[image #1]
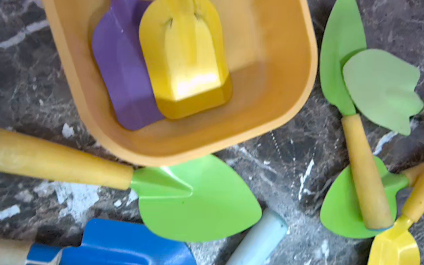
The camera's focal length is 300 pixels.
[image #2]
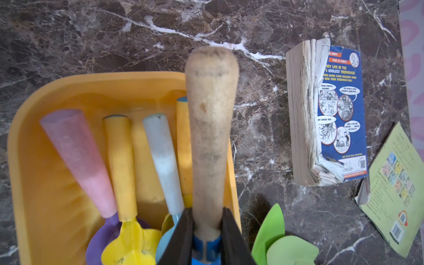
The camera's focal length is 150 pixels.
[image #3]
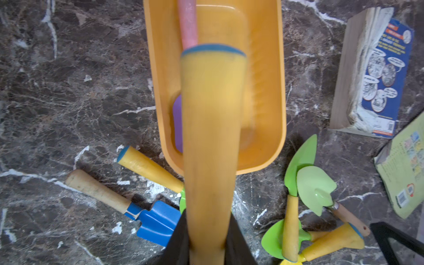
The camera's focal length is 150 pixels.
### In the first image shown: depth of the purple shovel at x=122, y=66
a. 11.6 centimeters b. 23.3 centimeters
b

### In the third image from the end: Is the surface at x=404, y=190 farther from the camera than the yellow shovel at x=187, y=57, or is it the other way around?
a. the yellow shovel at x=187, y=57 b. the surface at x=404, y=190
b

